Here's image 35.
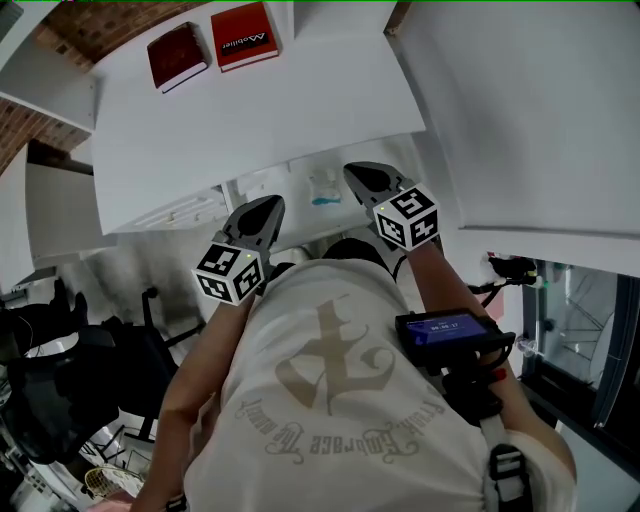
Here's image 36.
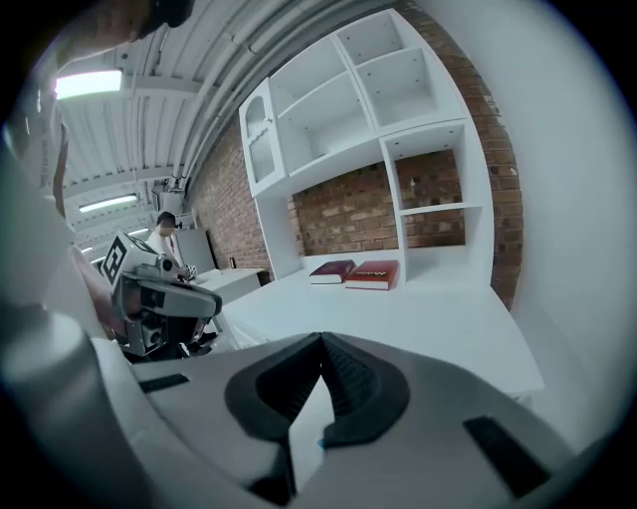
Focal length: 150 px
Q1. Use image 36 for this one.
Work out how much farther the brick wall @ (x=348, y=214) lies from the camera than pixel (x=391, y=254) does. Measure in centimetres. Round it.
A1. 14 cm

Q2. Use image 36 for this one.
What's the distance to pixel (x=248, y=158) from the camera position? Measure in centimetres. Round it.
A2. 73 cm

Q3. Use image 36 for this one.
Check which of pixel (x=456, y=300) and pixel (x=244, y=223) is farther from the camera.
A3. pixel (x=244, y=223)

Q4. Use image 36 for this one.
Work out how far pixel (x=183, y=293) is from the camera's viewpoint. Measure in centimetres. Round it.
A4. 13 cm

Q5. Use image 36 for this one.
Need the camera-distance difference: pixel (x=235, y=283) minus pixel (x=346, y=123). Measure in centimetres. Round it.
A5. 60 cm

